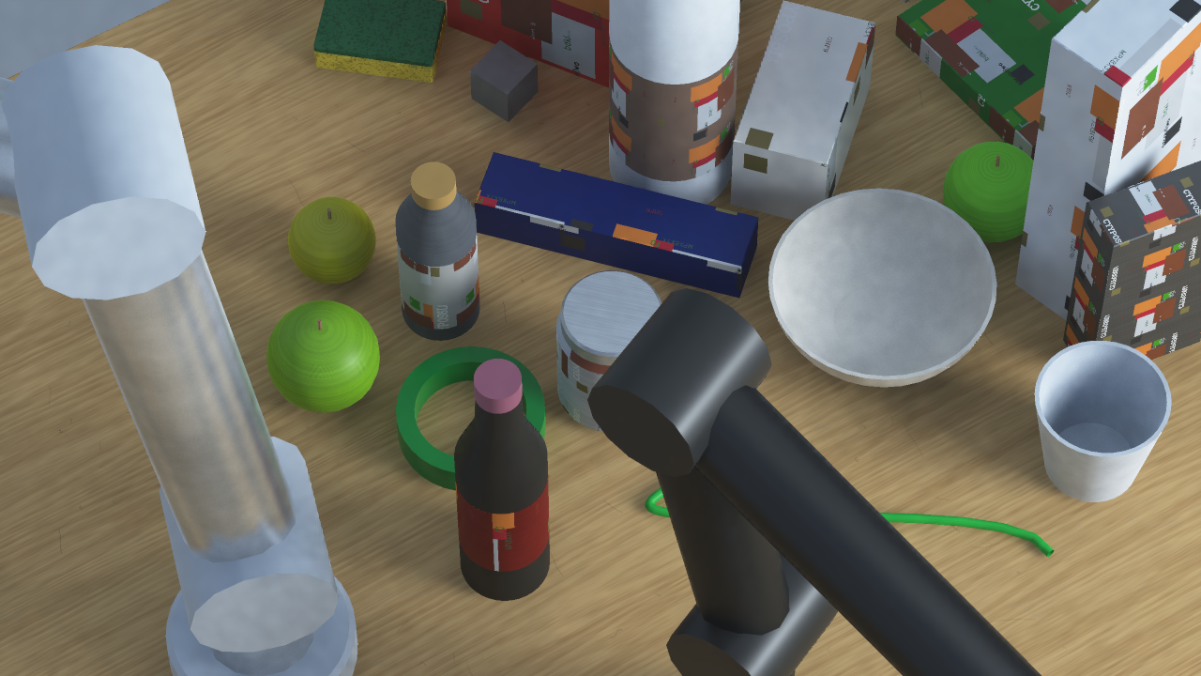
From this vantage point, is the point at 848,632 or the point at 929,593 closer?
the point at 929,593

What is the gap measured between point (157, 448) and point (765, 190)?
61.1 centimetres

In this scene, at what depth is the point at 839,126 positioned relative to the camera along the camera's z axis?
2.933 metres

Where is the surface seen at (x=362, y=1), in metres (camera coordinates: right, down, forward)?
(-0.171, -0.242, 3.057)

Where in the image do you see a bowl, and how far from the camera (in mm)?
(882,286), 2952 mm

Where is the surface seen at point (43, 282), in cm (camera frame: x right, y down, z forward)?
(-30.0, -3.0, 229.4)

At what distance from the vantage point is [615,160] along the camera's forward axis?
2978mm

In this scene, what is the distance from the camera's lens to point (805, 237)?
9.630 ft

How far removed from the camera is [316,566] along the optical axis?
2.640m

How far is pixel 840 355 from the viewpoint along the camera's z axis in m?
2.920

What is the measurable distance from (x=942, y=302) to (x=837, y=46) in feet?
0.640

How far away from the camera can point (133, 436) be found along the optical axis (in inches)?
113.87

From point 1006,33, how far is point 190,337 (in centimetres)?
84.9

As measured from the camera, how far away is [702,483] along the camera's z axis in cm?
245.8

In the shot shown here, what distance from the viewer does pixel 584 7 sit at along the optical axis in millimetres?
2980

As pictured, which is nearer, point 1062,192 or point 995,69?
point 1062,192

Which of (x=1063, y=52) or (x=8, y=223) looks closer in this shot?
(x=1063, y=52)

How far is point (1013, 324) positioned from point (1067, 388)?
96 millimetres
